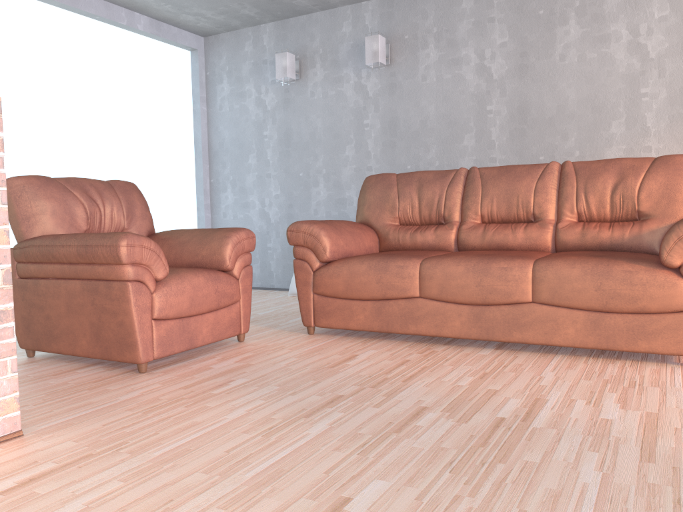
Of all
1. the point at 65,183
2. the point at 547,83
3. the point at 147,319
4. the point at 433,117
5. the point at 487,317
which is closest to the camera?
the point at 147,319

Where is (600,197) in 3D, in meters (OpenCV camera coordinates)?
(1.41, -0.32, 3.23)

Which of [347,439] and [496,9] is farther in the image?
[496,9]

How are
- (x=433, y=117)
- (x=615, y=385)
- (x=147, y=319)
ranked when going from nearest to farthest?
(x=615, y=385)
(x=147, y=319)
(x=433, y=117)

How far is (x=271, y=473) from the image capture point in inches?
61.0

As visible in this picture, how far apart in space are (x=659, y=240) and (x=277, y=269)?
11.1 ft

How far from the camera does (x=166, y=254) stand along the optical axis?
326 cm

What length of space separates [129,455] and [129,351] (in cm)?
97

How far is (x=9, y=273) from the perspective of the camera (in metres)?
1.83

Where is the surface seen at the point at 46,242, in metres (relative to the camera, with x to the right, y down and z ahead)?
(-1.34, -0.06, 2.69)

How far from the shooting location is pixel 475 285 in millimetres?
2856

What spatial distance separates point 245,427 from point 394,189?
2285 millimetres

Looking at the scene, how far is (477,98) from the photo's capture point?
455cm

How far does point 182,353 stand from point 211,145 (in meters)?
3.31

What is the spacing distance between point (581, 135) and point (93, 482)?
3.85 metres

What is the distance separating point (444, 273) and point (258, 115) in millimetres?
3247

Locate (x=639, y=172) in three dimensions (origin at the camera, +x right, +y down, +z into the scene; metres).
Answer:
(1.60, -0.45, 3.18)

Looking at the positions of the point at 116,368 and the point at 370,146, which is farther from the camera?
the point at 370,146

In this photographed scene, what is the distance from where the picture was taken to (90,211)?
3081mm

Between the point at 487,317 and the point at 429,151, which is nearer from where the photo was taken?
the point at 487,317

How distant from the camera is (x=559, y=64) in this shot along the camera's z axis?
4254 millimetres

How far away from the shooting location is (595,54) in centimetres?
413

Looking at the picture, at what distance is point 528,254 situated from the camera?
303 cm
